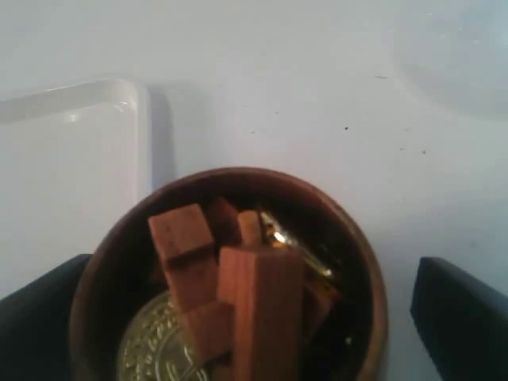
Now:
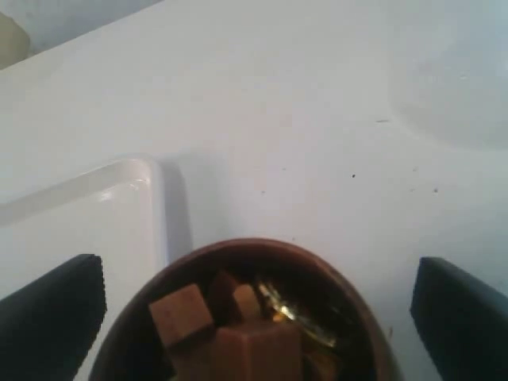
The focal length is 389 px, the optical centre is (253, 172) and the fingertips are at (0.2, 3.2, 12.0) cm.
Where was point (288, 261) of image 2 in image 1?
[290, 194]
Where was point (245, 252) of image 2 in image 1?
[247, 180]
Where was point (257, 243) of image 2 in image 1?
[261, 173]
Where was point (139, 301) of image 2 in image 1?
[135, 215]
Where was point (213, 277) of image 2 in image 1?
[210, 202]
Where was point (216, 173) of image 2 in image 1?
[205, 106]
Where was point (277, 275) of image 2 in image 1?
[276, 207]
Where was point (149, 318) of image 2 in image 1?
[146, 232]
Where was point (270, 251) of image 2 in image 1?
[273, 182]
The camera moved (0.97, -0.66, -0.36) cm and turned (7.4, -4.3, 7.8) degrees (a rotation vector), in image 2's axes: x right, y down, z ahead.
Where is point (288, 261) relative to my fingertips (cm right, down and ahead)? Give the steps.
In image 1: (290, 194)
Lens distortion: small
Corrected for the turn = (290, 194) rotated by (-7.4, 4.3, -7.8) degrees = (327, 238)
Parallax in x = 327 - 288 = 39 px
Pixels from centre = 327 - 253 = 74 px
Depth = (focal length · move right - pixels from centre · move ahead) / parallax = (389 · 0.97 - 74 · (-0.36)) / 39 = (377.33 - (-26.64)) / 39 = 403.97 / 39 = 10.4 cm
Right of the camera = (x - centre x) · depth / focal length = (288 - 253) · 10.4 / 389 = 0.9 cm
Down from the camera = (y - centre y) · depth / focal length = (261 - 172) · 10.4 / 389 = 2.4 cm
Offset = (right, down, depth) - fingertips = (0.9, 2.4, 10.4) - (0.2, 3.2, 12.0) = (0.7, -0.8, -1.6) cm
Between the fingers? maybe
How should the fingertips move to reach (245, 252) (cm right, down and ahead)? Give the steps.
In image 1: (247, 180)
Lens distortion: small
Corrected for the turn = (247, 180) rotated by (-7.4, 4.3, -7.8) degrees = (281, 229)
Parallax in x = 281 - 245 = 36 px
Pixels from centre = 281 - 253 = 28 px
Depth = (focal length · move right - pixels from centre · move ahead) / parallax = (389 · 0.97 - 28 · (-0.36)) / 36 = (377.33 - (-10.08)) / 36 = 387.41 / 36 = 10.8 cm
Right of the camera = (x - centre x) · depth / focal length = (245 - 253) · 10.8 / 389 = -0.2 cm
Down from the camera = (y - centre y) · depth / focal length = (252 - 172) · 10.8 / 389 = 2.2 cm
Offset = (right, down, depth) - fingertips = (-0.2, 2.2, 10.8) - (0.2, 3.2, 12.0) = (-0.4, -1.0, -1.2) cm
Between the fingers? maybe
